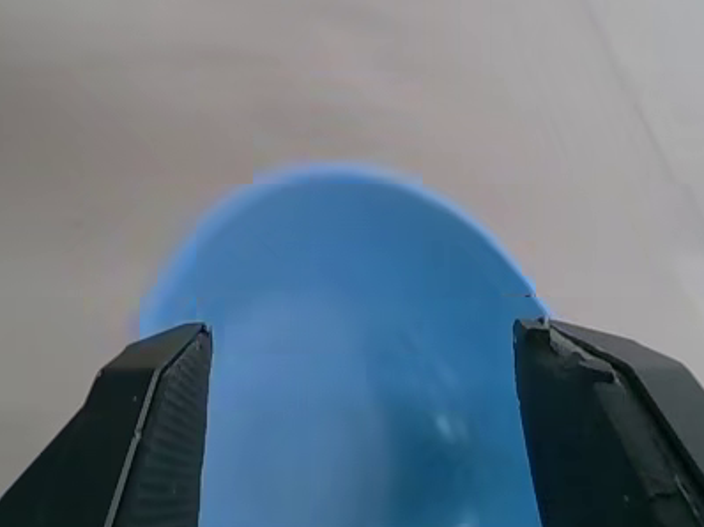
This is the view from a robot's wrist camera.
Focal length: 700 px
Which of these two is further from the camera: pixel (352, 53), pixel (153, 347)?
pixel (352, 53)
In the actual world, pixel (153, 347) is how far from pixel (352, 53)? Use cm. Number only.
28.0
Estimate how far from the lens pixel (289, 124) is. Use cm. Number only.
29.9
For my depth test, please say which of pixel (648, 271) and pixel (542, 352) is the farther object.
pixel (648, 271)
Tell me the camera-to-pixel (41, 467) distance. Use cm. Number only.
6.4
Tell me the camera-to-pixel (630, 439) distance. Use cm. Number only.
7.0
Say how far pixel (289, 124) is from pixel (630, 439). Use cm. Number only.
24.8
